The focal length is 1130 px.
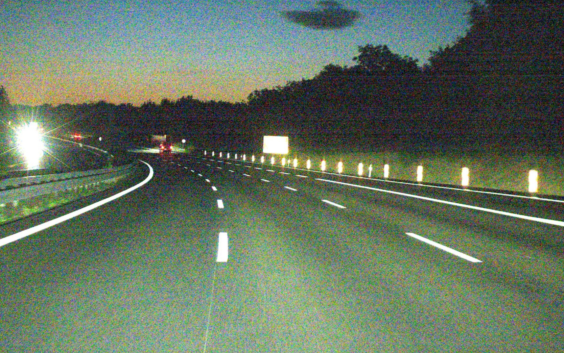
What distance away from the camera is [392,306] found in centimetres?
1183

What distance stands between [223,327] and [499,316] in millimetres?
2758

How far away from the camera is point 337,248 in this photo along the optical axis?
62.6ft

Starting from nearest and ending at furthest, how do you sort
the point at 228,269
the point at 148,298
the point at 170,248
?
the point at 148,298 < the point at 228,269 < the point at 170,248

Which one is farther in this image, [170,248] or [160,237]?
[160,237]

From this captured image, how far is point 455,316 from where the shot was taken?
36.3ft

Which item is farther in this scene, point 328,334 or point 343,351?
point 328,334

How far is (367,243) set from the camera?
65.6ft

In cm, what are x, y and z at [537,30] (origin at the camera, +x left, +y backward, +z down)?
(-1351, -5959, -767)

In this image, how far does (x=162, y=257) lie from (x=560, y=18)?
4369 cm

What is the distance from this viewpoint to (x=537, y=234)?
22.7 meters

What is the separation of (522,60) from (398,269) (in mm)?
44529

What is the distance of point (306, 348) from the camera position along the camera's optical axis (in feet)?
30.2

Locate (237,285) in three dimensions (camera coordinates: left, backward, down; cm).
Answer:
(54, -1361, 130)

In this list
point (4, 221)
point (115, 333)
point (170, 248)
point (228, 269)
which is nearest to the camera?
point (115, 333)

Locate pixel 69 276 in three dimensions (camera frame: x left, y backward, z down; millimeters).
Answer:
(2717, -14379, 1275)

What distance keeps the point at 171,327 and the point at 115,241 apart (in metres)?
10.2

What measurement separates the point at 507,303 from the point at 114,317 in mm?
4278

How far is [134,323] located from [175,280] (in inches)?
148

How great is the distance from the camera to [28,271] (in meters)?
15.4

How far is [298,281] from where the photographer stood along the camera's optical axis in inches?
552

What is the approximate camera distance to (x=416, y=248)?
19.1 m
